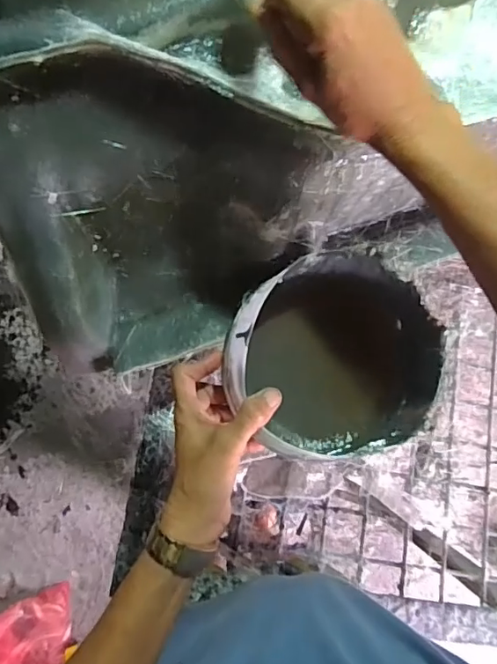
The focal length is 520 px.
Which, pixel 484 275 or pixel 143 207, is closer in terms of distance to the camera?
pixel 484 275

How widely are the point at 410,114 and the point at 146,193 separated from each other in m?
0.244

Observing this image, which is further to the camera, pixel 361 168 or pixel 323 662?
pixel 361 168

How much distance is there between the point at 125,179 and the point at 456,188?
11.05 inches

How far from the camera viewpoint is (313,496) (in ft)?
2.160

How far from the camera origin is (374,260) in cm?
45.0

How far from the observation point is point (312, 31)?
1.032ft

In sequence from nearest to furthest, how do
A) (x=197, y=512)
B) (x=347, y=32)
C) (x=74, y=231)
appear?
(x=347, y=32) < (x=197, y=512) < (x=74, y=231)

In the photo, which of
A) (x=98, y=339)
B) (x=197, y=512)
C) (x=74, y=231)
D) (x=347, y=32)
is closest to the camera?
(x=347, y=32)

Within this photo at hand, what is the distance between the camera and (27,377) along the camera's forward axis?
135.3 cm

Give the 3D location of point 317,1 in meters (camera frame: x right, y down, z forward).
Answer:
(0.041, -0.197, 0.309)

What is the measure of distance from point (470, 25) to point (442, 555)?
59.7 cm

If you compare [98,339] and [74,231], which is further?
[98,339]

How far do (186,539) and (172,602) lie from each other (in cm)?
5.5

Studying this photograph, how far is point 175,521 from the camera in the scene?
1.235 ft

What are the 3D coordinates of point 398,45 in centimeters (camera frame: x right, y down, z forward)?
(9.5, -18.1, 32.8)

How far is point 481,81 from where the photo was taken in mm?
465

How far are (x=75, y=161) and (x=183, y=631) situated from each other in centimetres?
43.4

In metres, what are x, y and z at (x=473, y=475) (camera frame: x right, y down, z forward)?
(0.302, 0.192, 0.696)

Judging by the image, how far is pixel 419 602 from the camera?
64.7 centimetres

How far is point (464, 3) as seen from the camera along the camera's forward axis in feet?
1.544

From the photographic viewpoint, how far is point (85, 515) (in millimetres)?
1349

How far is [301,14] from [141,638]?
1.427ft
